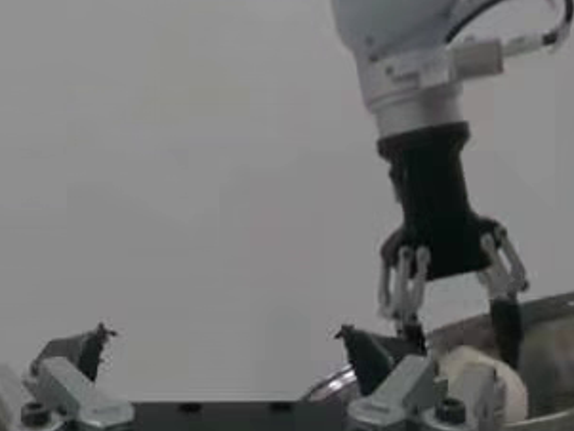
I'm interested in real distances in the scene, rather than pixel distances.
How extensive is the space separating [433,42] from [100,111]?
40.0cm

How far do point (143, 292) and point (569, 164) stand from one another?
52.9 cm

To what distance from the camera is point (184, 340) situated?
2.284 ft

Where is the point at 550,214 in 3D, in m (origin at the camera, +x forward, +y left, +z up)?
(0.793, -0.306, 0.002)

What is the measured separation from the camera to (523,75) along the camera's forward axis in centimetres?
80.5

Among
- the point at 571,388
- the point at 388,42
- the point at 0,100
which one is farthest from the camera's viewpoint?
the point at 0,100

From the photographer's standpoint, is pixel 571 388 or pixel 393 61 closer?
pixel 393 61

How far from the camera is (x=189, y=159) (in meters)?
0.706

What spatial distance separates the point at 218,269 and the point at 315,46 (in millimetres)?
289

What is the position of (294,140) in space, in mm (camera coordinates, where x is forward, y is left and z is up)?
(738, -6, 88)

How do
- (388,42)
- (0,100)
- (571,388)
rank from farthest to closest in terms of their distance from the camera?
1. (0,100)
2. (571,388)
3. (388,42)

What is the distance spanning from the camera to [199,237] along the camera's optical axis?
2.307ft

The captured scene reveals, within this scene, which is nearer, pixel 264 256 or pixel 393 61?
pixel 393 61

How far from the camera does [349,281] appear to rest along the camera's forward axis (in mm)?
754

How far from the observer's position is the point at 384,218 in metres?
0.765

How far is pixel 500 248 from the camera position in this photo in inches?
18.40

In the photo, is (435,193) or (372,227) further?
(372,227)

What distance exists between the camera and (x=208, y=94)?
717mm

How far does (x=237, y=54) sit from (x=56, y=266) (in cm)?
31.9

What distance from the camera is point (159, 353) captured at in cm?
68.9

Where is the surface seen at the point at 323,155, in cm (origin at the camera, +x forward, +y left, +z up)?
(74.4, -3.9, 7.0)

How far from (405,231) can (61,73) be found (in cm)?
42.9

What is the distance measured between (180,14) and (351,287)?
1.229ft
